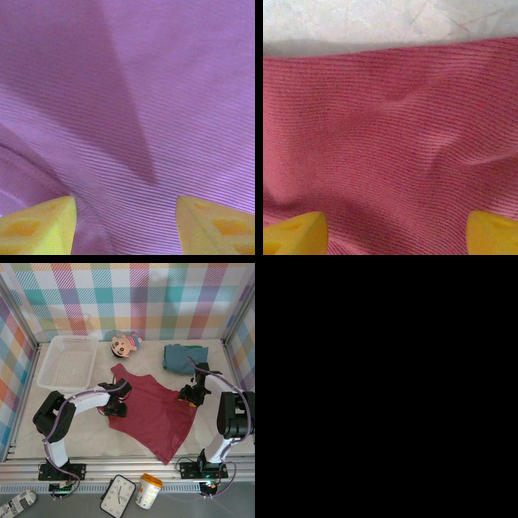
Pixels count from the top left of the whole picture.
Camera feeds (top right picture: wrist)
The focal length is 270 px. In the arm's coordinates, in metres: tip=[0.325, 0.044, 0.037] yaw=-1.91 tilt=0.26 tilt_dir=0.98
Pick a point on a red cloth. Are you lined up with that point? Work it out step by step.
Red cloth: at (395, 138)
Where the gripper would land: (408, 188)
Offset right in the image ≈ -0.006 m
Offset up in the image ≈ 0.022 m
Image right, in the arm's axes = (cos(yaw), sin(yaw)) = (cos(-1.91), sin(-1.91)) = (-0.333, -0.943)
Image up, in the arm's axes = (-sin(yaw), cos(yaw)) = (0.943, -0.333)
Move = offset right × image right + offset up × image up = -0.006 × (-0.333, -0.943) + 0.022 × (0.943, -0.333) = (0.023, -0.002) m
New position = tip + move = (0.325, 0.044) + (0.023, -0.002) = (0.348, 0.042) m
Length of the move = √(0.023² + (-0.002)²) = 0.023 m
Lined up (within 0.02 m)? 0.023 ≥ 0.02, so no
